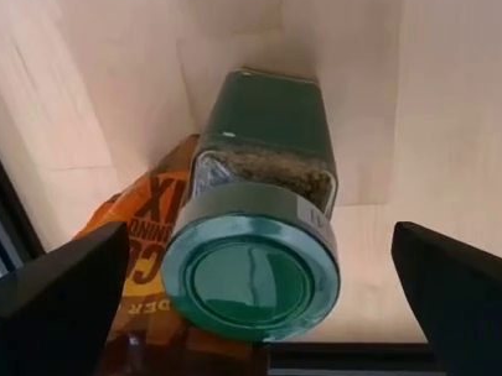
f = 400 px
the orange packet near 145,247 lateral side:
left
TCP vertical move in camera frame for the orange packet near 145,247:
down
L/R offset to the green-lidded spice jar near 257,269 (centimeters):
left 0.3
